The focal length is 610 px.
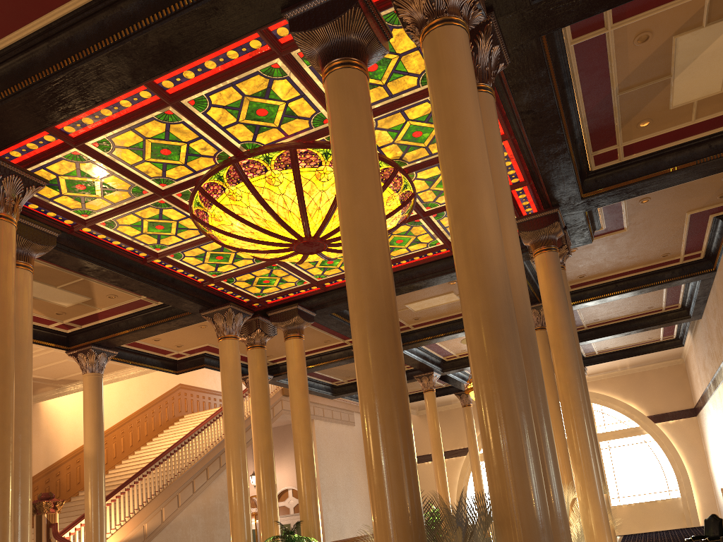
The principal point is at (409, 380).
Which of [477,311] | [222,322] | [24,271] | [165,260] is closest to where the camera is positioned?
[477,311]

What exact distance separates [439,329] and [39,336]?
8.20m

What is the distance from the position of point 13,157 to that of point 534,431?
6245 millimetres

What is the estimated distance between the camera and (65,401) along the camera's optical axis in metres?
17.1

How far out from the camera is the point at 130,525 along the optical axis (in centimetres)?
1352

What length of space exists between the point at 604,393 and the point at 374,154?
2185 centimetres

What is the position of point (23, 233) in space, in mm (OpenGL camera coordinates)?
(-4466, 1684, -7061)

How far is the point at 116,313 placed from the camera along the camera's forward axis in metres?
11.1

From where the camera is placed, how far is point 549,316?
8.67 metres

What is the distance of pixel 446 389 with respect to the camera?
72.9 ft

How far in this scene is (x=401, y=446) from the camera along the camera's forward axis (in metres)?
4.09

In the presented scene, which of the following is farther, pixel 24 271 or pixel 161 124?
pixel 24 271

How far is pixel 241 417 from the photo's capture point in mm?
10463

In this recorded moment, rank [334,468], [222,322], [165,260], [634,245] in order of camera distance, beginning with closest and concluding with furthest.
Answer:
1. [165,260]
2. [222,322]
3. [634,245]
4. [334,468]

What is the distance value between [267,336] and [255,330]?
300 mm

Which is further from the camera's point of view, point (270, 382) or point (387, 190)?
point (270, 382)

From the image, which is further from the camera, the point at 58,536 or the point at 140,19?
the point at 58,536

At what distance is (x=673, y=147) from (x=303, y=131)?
487cm

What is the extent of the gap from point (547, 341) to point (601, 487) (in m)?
5.34

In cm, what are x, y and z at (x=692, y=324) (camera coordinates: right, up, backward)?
(844, 168, -1835)

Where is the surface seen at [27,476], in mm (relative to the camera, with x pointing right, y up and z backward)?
(-4141, -1047, -6667)

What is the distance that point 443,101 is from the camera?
431 centimetres

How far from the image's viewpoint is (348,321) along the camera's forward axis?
1264 cm
